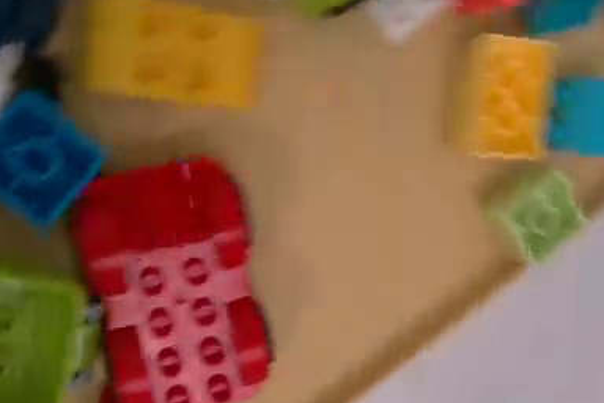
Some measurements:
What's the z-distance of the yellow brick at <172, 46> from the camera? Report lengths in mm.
Roughly 210 millimetres.
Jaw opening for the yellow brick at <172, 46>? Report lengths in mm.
About 34 millimetres, judging by the image.
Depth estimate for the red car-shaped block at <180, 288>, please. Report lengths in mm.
I'd estimate 220 millimetres.
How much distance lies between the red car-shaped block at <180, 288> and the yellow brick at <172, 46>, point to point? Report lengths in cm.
roughly 8.4 centimetres
